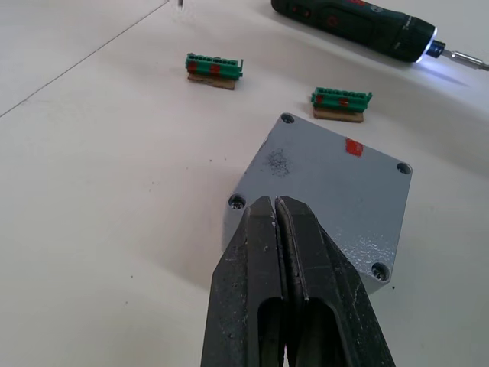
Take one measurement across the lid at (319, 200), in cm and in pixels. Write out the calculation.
Actual size ≈ 7.5 cm
Edges: (242, 177), (401, 225)
Size in pixels = √((401 - 242)² + (225 - 177)²) = 166 px
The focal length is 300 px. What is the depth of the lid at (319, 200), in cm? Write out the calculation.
Depth = focal length · actual size / size in pixels = 300 · 7.5 / 166 = 13.6 cm
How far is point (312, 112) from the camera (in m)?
0.251
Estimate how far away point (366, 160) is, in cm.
15.5
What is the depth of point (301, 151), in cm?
15.4
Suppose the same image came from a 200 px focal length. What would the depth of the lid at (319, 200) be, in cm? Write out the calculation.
Depth = focal length · actual size / size in pixels = 200 · 7.5 / 166 = 9.0 cm
